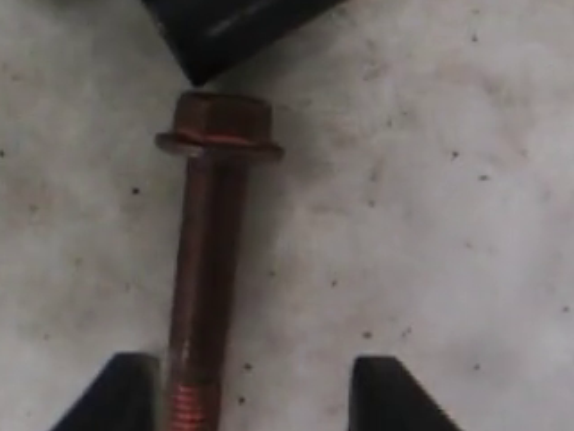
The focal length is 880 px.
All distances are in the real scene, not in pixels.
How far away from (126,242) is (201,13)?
0.041 metres

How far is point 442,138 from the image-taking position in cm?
14.9

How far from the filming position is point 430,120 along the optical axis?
5.86 inches

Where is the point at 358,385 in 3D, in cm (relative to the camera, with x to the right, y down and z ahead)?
(0.9, 2.1, 10.9)

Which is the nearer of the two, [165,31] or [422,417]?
[422,417]

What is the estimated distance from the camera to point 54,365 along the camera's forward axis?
0.482 ft

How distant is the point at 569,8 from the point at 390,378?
0.252 feet

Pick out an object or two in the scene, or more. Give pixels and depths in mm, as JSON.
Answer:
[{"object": "copper bolt", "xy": [204, 331], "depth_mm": 140}]

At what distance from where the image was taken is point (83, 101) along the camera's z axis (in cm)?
14.2

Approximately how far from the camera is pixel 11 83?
14.0cm

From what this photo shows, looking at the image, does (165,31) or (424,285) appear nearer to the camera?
(165,31)

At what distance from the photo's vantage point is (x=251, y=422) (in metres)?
0.152

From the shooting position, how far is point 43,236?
144 millimetres

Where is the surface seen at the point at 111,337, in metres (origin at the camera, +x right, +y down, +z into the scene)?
(-0.029, 0.020, 0.147)

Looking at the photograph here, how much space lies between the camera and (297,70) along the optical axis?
145 millimetres

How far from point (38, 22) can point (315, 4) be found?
45 millimetres

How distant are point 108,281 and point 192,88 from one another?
3.5 centimetres

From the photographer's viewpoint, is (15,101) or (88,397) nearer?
(88,397)
